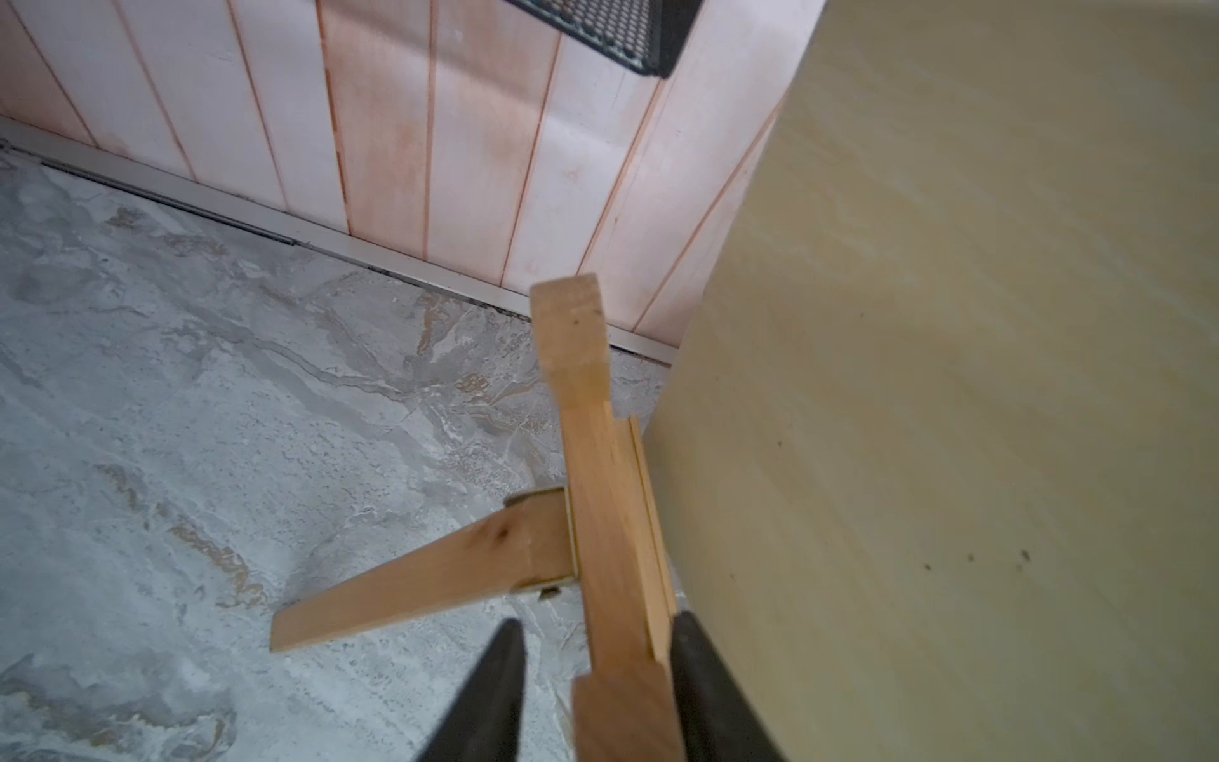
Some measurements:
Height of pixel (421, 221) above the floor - 3.4 cm
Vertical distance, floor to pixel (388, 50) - 15.1 cm
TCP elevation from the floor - 21.2 cm
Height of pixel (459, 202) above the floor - 6.4 cm
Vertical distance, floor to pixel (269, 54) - 12.3 cm
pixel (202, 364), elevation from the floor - 0.0 cm
